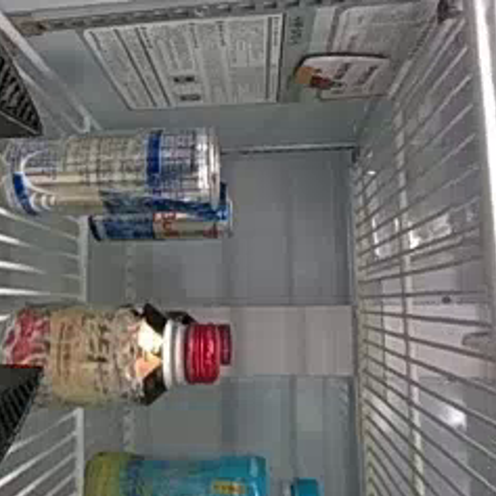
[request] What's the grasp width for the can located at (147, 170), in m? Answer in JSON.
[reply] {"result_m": 0.05}
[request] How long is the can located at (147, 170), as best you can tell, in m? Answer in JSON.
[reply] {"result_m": 0.13}
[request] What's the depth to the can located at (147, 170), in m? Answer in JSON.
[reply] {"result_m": 0.27}
